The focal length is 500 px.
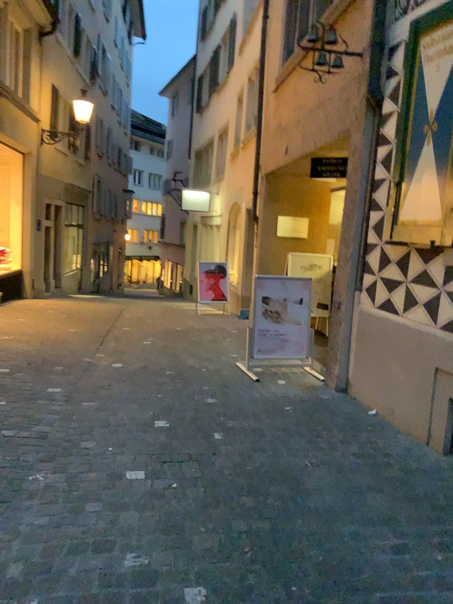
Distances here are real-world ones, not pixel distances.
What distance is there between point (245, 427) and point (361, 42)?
3512 millimetres

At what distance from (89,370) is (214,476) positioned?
95.7 inches

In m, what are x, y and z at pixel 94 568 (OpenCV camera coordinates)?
(-0.52, 1.08, 1.97)

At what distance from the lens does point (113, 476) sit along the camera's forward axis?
2730 millimetres

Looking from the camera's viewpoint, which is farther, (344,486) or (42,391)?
(42,391)

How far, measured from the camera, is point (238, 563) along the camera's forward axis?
80.8 inches

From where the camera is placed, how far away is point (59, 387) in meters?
4.26

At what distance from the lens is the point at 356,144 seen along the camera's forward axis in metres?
4.43

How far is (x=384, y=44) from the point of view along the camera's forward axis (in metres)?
4.14

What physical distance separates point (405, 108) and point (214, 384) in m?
2.85

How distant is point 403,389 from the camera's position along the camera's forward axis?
3705 mm

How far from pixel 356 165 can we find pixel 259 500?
304 centimetres

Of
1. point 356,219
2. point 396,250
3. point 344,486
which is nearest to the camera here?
point 344,486

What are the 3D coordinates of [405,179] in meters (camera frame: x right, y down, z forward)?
(1.35, -0.87, 3.75)

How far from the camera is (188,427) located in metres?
3.55

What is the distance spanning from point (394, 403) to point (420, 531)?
1511 mm

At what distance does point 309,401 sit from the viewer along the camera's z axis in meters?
4.34

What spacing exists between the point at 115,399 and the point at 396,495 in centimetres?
229

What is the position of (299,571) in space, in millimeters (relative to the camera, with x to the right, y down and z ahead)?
(302, 1123, 2037)

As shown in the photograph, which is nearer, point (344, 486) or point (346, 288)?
point (344, 486)

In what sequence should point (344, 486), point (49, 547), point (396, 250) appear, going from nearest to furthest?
point (49, 547)
point (344, 486)
point (396, 250)

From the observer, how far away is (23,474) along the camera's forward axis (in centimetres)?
271
